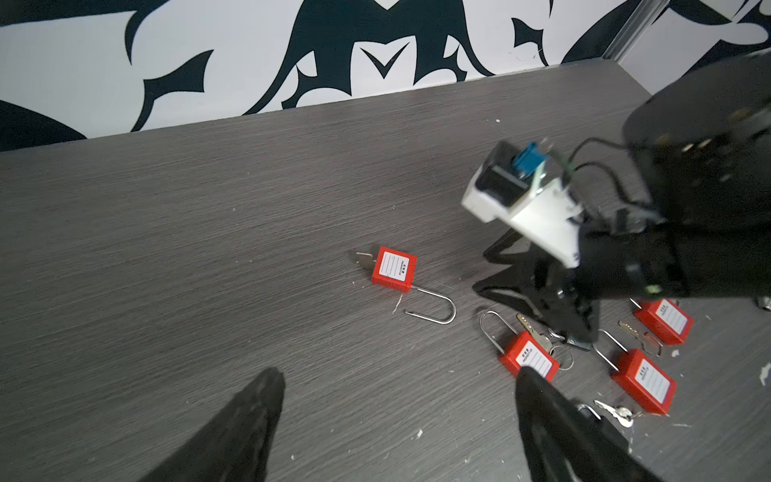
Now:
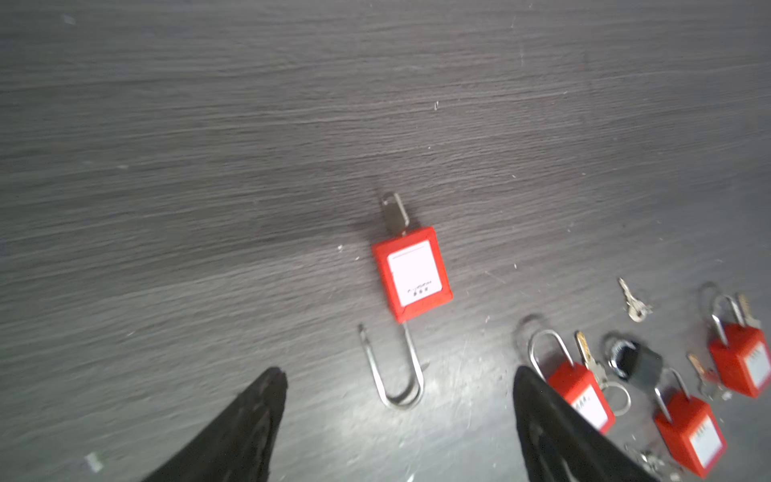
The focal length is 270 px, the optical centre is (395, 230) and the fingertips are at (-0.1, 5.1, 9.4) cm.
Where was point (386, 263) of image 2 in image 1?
[379, 274]
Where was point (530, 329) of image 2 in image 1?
[481, 315]
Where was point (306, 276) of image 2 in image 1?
[336, 300]
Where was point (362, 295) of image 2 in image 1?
[369, 307]
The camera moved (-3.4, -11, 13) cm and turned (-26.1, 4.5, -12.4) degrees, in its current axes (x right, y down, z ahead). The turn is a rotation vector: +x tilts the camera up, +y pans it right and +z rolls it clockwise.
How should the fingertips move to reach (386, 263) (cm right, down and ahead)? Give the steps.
Match in image 1: (379, 274)
Lens distortion: small
Without the rotation = (379, 274) rotated by (26.1, -4.5, 12.4) degrees = (361, 142)
Parallax in y = 142 − 263 = -121 px
Pixels from centre = 142 − 230 = -88 px
Depth = (focal length × move down − pixels from centre × move ahead) ÷ parallax = (270 × (-11) − (-88) × 13) ÷ (-121) = (-2970 − (-1144)) ÷ (-121) = -1826 ÷ (-121) = 15.1 cm
Right of the camera = (x − centre x) × depth ÷ focal length = (386 − 395) × 15.1 ÷ 270 = -0.5 cm
Down from the camera = (y − centre y) × depth ÷ focal length = (263 − 230) × 15.1 ÷ 270 = 1.8 cm
From the fingertips = (right, down, depth) − fingertips = (-0.5, 1.8, 15.1) − (-0.1, 5.1, 9.4) = (-0.4, -3.3, 5.7) cm
Is that point where the fingertips would close? no
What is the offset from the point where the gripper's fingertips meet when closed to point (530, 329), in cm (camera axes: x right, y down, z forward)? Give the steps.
Match in image 1: (481, 315)
Lens distortion: small
Without the rotation = (481, 315) rotated by (26.1, -4.5, 12.4) degrees = (449, 203)
Parallax in y = 203 − 329 = -126 px
Pixels from centre = 203 − 230 = -27 px
Depth = (focal length × move down − pixels from centre × move ahead) ÷ parallax = (270 × (-11) − (-27) × 13) ÷ (-126) = (-2970 − (-351)) ÷ (-126) = -2619 ÷ (-126) = 20.8 cm
Right of the camera ≈ 10.4 cm
Down from the camera ≈ 7.1 cm
From the fingertips = (right, down, depth) − fingertips = (10.4, 7.1, 20.8) − (-0.1, 5.1, 9.4) = (10.5, 2.0, 11.4) cm
Is that point where the fingertips would close? no
